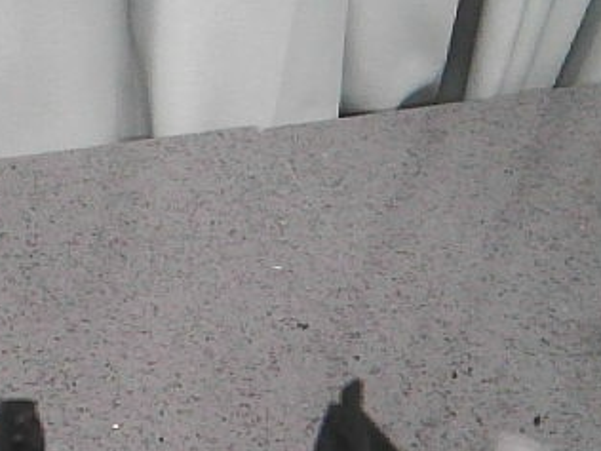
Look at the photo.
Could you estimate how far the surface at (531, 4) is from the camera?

The surface at (531, 4) sits 25.8 in from the camera.

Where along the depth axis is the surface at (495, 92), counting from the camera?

The surface at (495, 92) has a depth from the camera of 27.0 in.

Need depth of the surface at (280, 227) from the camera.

The surface at (280, 227) appears at a camera distance of 20.3 in.

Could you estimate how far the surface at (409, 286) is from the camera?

From the look of it, the surface at (409, 286) is 19.6 in from the camera.

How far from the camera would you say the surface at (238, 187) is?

The estimated depth of the surface at (238, 187) from the camera is 21.0 in.

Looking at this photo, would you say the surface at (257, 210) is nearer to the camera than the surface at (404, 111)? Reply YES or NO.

YES

